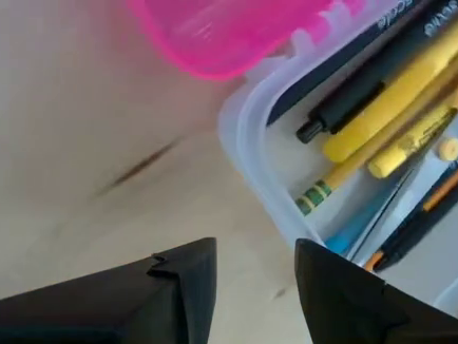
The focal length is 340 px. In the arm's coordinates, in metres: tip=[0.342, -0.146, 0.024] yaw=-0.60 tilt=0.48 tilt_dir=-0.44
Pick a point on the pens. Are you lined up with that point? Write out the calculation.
Pens: pixel (401, 100)
Going straight down, the gripper lands at: (209, 225)
Error right in the picture ≈ 0.081 m
Error up in the picture ≈ 0.047 m
Picture right, in the arm's axes = (cos(yaw), sin(yaw)) = (cos(-0.60), sin(-0.60)) = (0.825, -0.565)
Picture up, in the arm's axes = (-sin(yaw), cos(yaw)) = (0.565, 0.825)
Move = error right * picture right + error up * picture up = 0.081 * (0.825, -0.565) + 0.047 * (0.565, 0.825) = (0.093, -0.007) m
Target = tip + move = (0.342, -0.146) + (0.093, -0.007) = (0.435, -0.153) m
Distance to move = sqrt(0.093^2 + (-0.007)^2) = 0.093 m
Lined up (within 0.02 m)? 0.093 >= 0.02, so no
